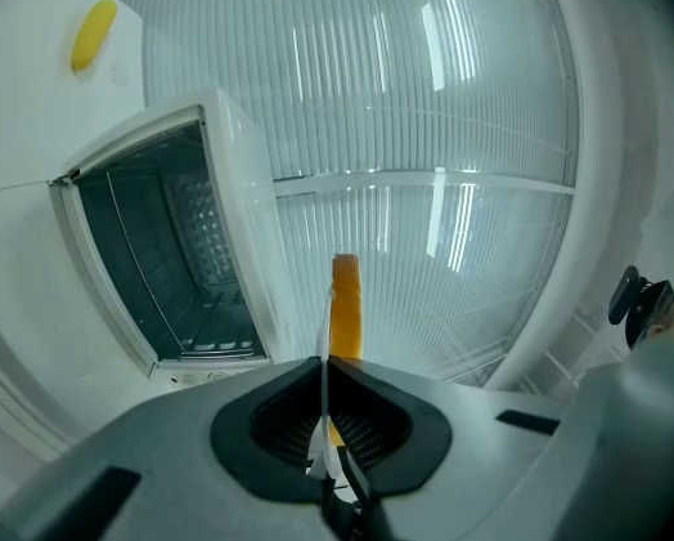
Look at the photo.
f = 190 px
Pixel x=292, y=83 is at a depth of 29.7 centimeters.
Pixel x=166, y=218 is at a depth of 31.1 centimeters.
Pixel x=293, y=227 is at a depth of 45.9 centimeters.
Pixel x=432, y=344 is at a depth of 81.9 centimeters.
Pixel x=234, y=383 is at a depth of 7.1 centimeters.
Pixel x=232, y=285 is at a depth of 45.3 centimeters.
